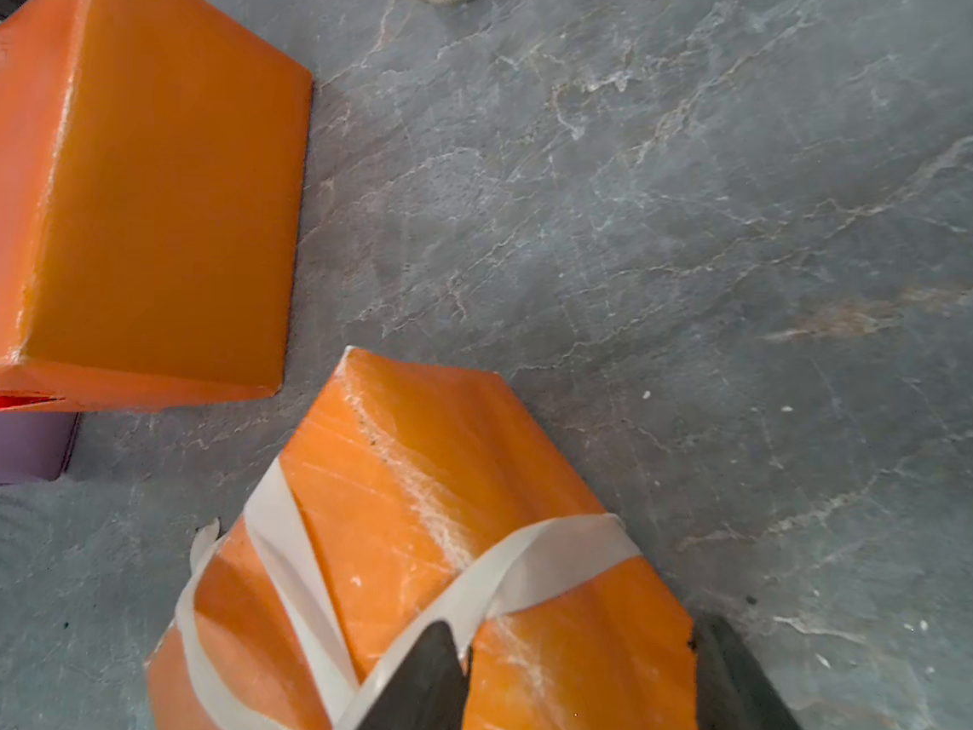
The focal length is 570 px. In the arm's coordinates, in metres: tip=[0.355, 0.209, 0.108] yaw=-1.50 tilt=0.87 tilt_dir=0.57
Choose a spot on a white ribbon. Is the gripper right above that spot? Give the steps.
White ribbon: pixel (553, 554)
Where the gripper would land: (730, 574)
Error right in the image ≈ -0.024 m
Error up in the image ≈ 0.010 m
Image right, in the arm's axes = (cos(yaw), sin(yaw)) = (cos(-1.50), sin(-1.50)) = (0.071, -0.997)
Image up, in the arm's axes = (-sin(yaw), cos(yaw)) = (0.997, 0.071)
Move = error right × image right + error up × image up = -0.024 × (0.071, -0.997) + 0.010 × (0.997, 0.071) = (0.008, 0.025) m
New position = tip + move = (0.355, 0.209) + (0.008, 0.025) = (0.363, 0.234) m
Length of the move = √(0.008² + 0.025²) = 0.026 m
Lined up (within 0.02 m)? 0.026 ≥ 0.02, so no
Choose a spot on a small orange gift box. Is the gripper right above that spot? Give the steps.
Small orange gift box: pixel (110, 255)
Where the gripper would land: (730, 574)
Error right in the image ≈ -0.225 m
Error up in the image ≈ 0.109 m
Image right, in the arm's axes = (cos(yaw), sin(yaw)) = (cos(-1.50), sin(-1.50)) = (0.071, -0.997)
Image up, in the arm's axes = (-sin(yaw), cos(yaw)) = (0.997, 0.071)
Move = error right × image right + error up × image up = -0.225 × (0.071, -0.997) + 0.109 × (0.997, 0.071) = (0.093, 0.232) m
New position = tip + move = (0.355, 0.209) + (0.093, 0.232) = (0.448, 0.441) m
Length of the move = √(0.093² + 0.232²) = 0.250 m
Lined up (within 0.02 m)? 0.250 ≥ 0.02, so no
